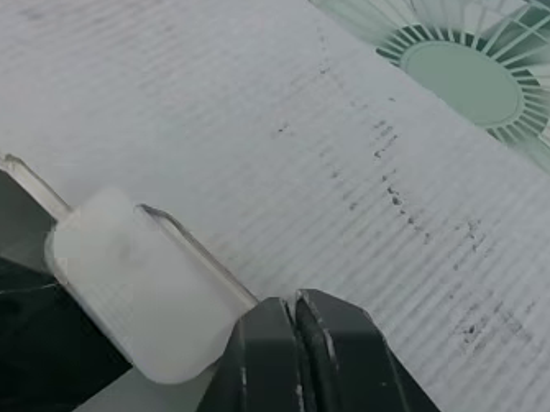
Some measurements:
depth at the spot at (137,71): 13.1 cm.
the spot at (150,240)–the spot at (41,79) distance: 4.1 cm.
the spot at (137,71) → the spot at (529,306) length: 8.5 cm.
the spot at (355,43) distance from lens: 15.8 cm.
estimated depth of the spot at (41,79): 12.3 cm.
